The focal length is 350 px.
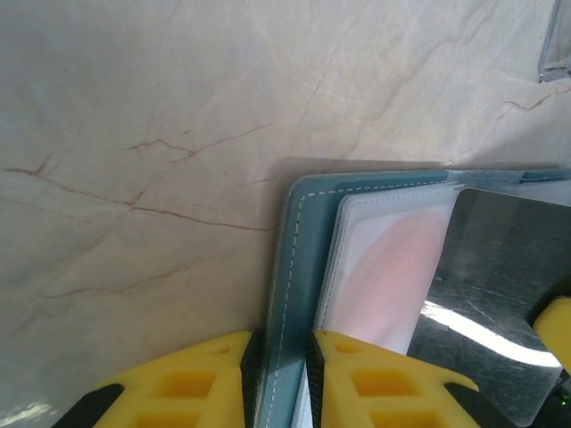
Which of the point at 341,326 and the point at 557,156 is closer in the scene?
the point at 341,326

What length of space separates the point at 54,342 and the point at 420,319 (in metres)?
0.112

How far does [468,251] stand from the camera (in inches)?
4.50

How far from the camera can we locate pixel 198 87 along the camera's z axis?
2.37 inches

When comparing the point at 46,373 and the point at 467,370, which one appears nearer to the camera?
the point at 46,373

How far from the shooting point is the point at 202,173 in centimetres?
6.7

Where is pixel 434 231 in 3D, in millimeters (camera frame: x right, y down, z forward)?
(49, 5, 110)

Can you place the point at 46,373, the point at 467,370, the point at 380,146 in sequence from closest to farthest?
the point at 46,373
the point at 380,146
the point at 467,370

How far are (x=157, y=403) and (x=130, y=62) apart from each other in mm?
54

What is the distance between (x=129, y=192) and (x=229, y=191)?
0.063ft

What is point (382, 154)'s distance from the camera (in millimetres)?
91

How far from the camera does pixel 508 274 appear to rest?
113mm

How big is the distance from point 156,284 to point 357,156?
0.055 m

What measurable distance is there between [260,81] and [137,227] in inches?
1.39

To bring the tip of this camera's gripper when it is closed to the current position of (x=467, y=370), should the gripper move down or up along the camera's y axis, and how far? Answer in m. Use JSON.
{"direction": "down", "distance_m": 0.023}

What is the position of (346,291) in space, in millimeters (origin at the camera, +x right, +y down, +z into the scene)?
(18, 20, 94)

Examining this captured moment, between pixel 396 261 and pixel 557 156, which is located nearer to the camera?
pixel 396 261

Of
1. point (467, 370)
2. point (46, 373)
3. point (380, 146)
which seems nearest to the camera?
point (46, 373)

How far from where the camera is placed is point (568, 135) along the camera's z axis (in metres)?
0.146

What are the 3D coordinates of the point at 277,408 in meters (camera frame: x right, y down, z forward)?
(-0.001, 0.055, 0.099)

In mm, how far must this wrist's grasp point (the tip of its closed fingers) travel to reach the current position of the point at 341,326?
18

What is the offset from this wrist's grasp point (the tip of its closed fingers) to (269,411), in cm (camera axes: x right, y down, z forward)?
(-0.4, 2.0, 0.5)

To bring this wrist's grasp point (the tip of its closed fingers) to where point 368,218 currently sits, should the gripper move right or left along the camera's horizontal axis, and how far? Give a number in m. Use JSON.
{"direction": "right", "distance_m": 0.021}

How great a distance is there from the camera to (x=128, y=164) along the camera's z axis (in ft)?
0.193

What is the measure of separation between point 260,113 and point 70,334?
55 millimetres

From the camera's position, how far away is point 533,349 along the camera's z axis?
12.3 centimetres

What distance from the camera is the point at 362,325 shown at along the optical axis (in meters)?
0.106
